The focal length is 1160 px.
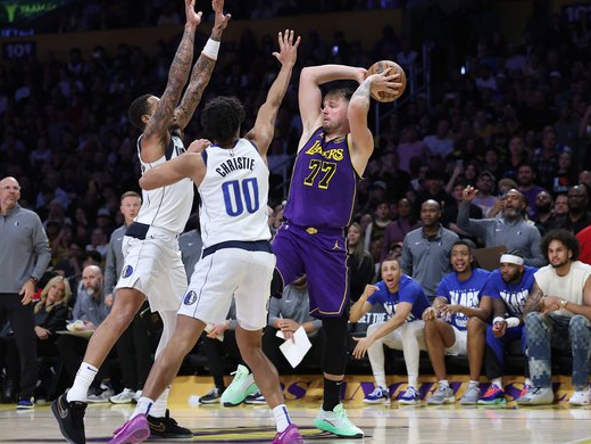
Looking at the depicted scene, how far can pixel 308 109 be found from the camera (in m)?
7.86

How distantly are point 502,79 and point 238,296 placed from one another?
10.9 meters

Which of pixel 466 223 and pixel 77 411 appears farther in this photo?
pixel 466 223

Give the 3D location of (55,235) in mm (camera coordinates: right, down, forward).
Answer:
(-3253, 177, 15756)

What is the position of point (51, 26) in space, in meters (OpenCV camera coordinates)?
(-5.05, -4.04, 24.13)

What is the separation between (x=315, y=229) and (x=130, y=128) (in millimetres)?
12723

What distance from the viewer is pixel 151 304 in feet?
25.0

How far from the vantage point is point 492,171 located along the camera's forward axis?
14.0 metres

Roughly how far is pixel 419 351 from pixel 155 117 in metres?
4.92

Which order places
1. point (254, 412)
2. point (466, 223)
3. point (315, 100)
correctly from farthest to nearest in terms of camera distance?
point (466, 223) → point (254, 412) → point (315, 100)

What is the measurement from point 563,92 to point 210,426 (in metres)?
9.15

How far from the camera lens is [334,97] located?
765cm

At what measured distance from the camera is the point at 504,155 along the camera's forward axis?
1420 centimetres

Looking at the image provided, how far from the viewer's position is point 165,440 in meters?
7.39

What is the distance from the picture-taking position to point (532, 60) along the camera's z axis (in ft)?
55.7

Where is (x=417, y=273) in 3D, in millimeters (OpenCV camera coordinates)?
(1255, 531, 11903)

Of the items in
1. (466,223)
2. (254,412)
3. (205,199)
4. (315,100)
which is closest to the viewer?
(205,199)

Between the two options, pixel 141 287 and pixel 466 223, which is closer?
pixel 141 287

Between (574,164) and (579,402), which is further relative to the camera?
(574,164)

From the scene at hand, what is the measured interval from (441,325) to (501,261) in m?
0.82

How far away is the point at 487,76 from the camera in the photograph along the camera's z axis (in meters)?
17.0

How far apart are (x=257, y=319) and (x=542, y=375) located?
4354 mm

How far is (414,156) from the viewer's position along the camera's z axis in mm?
15564
